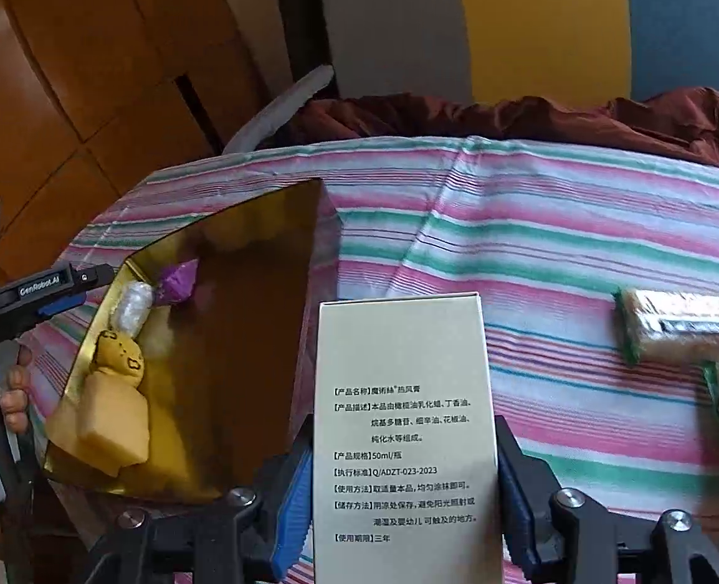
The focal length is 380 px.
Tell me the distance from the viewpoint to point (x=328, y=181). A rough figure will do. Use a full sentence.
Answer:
The picture puts point (x=328, y=181) at a depth of 44 cm.
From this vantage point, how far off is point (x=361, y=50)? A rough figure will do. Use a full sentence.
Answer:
Along the camera's viewing axis, point (x=361, y=50) is 88 cm out.
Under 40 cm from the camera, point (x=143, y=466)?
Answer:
yep
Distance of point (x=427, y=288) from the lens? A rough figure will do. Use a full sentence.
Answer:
Point (x=427, y=288) appears at a camera distance of 29 cm.
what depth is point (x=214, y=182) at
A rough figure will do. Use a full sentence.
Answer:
Measured from the camera, point (x=214, y=182) is 58 cm away.
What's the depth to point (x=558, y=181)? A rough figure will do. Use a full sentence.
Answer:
The depth of point (x=558, y=181) is 32 cm.
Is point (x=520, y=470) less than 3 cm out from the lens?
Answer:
nope
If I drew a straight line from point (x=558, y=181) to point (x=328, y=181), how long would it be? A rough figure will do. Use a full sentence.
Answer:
Point (x=558, y=181) and point (x=328, y=181) sit about 26 cm from each other.
